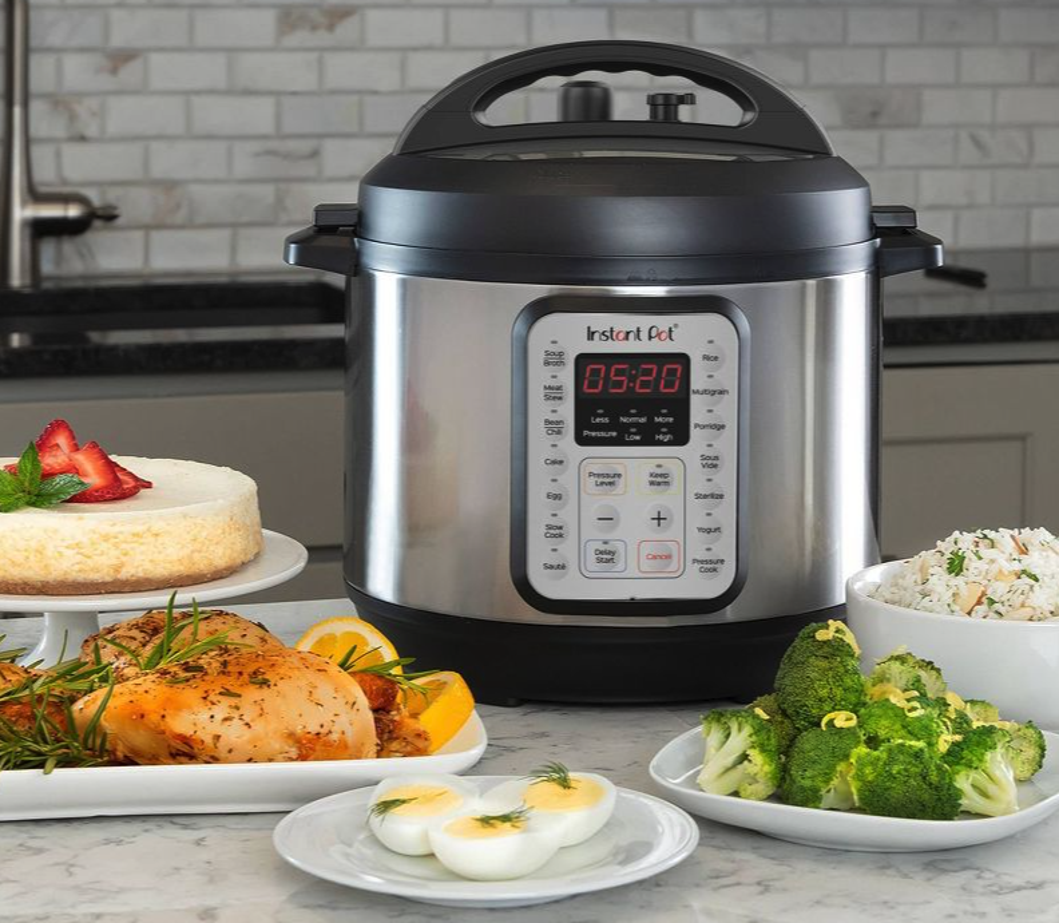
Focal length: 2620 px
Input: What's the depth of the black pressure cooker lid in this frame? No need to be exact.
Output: 1282 mm
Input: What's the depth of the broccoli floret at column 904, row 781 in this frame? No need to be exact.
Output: 1091 mm
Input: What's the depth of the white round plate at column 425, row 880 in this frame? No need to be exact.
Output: 1035 mm
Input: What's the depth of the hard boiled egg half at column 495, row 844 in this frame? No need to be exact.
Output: 1030 mm
